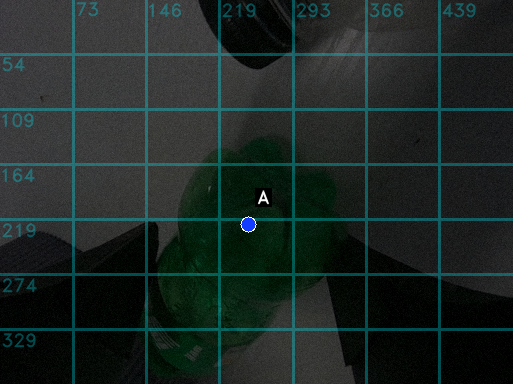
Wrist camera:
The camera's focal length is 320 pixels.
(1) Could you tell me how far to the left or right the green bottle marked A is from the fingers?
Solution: right: 0.005 m
